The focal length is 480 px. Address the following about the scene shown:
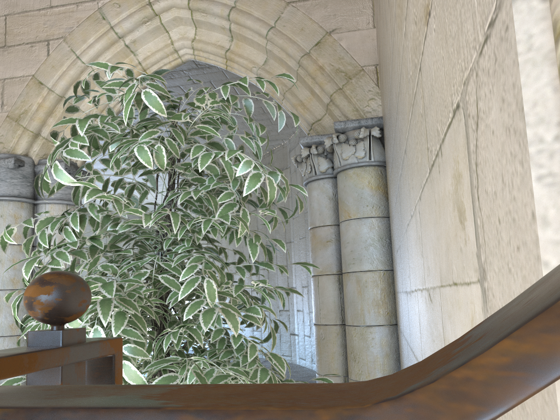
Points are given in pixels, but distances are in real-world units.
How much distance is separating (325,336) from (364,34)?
56.2 inches

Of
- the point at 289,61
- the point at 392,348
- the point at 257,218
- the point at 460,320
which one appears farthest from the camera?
the point at 257,218

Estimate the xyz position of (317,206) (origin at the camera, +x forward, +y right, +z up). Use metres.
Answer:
(2.34, 0.18, 0.12)

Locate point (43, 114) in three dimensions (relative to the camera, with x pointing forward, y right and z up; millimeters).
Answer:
(2581, -1260, 632)

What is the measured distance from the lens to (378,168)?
7.02 feet

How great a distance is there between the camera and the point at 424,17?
53 cm

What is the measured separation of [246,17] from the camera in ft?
7.88

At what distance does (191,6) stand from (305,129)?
33.8 inches

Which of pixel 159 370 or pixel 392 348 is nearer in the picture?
pixel 159 370

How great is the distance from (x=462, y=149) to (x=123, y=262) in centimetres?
83

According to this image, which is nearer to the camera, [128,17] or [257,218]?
[128,17]

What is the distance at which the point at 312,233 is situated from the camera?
2.36 metres

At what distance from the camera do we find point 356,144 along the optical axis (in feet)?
7.02

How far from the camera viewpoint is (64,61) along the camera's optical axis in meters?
2.59

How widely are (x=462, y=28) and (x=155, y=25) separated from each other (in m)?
2.58

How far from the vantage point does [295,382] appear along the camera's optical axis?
1097 mm

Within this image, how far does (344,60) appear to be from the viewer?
228 cm

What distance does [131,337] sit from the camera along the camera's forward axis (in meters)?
0.94

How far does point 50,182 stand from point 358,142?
1.36 m

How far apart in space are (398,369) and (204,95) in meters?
1.50

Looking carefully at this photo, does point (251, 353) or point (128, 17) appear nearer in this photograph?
point (251, 353)

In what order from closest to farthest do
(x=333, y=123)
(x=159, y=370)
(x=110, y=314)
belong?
(x=110, y=314), (x=159, y=370), (x=333, y=123)

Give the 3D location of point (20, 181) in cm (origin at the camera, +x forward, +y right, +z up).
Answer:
(256, -137, 27)
